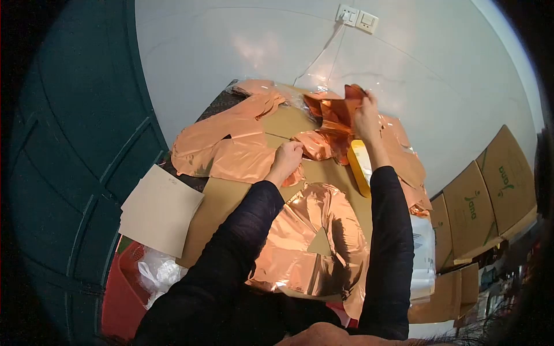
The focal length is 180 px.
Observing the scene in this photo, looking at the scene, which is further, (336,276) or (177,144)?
(177,144)

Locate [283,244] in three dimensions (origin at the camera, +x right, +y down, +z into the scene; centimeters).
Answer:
(0.7, 16.1, 37.1)

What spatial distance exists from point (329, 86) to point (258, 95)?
37.0 cm

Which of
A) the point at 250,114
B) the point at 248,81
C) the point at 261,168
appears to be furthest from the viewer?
the point at 248,81

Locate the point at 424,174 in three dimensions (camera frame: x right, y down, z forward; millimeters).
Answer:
(644, 13, 596)

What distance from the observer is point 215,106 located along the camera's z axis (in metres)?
0.653

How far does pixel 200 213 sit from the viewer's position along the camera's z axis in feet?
1.216

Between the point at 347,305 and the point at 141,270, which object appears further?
the point at 141,270

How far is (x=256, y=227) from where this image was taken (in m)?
0.330

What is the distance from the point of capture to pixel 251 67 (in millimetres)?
776

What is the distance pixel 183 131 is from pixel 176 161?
0.472ft

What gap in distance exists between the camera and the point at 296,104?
67.5 cm

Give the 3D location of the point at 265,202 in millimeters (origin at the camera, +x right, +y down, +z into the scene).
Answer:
(-30, 64, 366)

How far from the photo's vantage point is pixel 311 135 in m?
0.587

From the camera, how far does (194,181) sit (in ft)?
1.398

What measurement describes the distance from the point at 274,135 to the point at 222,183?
0.237m

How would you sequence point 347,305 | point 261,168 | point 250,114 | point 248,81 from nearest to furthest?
point 347,305 < point 261,168 < point 250,114 < point 248,81

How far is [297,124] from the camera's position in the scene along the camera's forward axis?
61.1 cm

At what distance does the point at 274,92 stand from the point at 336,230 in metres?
0.579

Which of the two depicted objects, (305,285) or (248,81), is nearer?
(305,285)

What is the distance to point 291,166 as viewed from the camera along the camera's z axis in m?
0.439

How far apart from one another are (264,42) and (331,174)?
647 millimetres

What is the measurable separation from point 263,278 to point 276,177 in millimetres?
229
